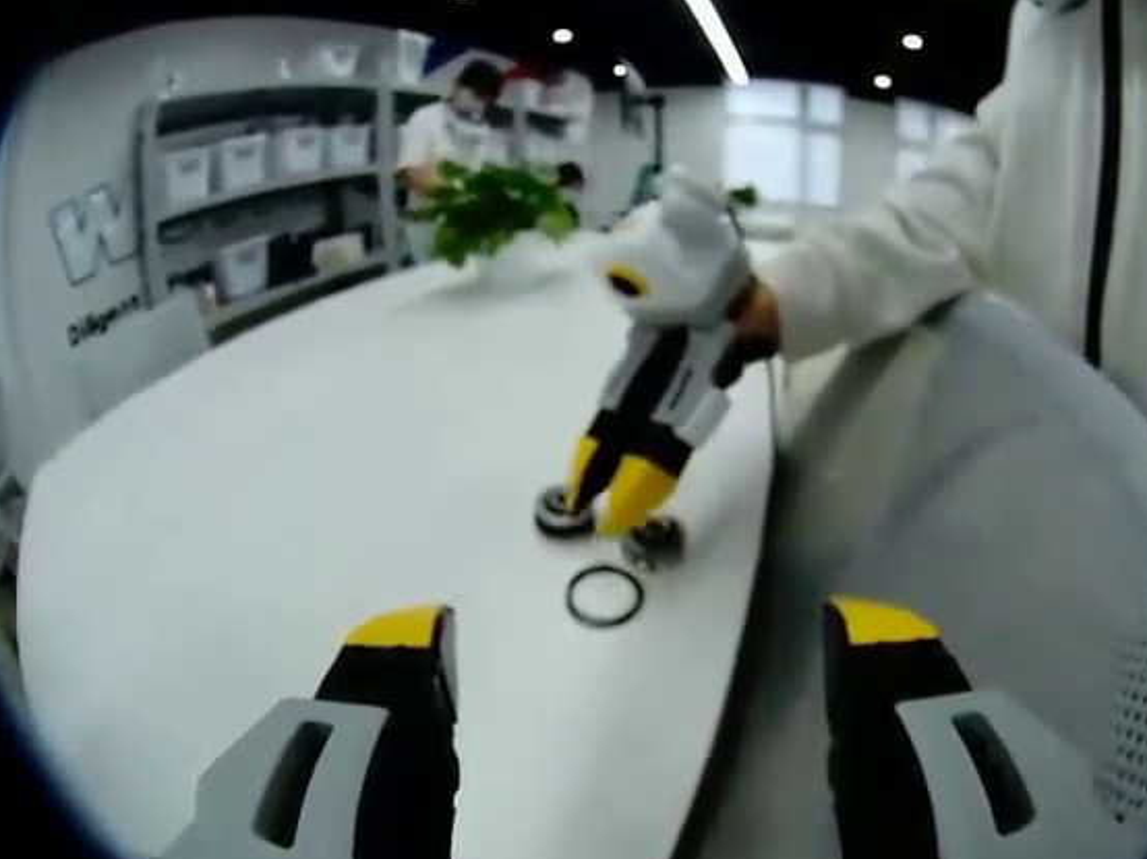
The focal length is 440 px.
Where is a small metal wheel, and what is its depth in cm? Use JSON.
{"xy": [657, 543], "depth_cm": 25.5}
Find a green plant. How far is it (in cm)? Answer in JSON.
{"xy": [481, 208], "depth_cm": 79.7}
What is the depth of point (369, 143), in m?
1.847
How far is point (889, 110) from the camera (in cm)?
358.3
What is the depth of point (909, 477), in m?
0.202
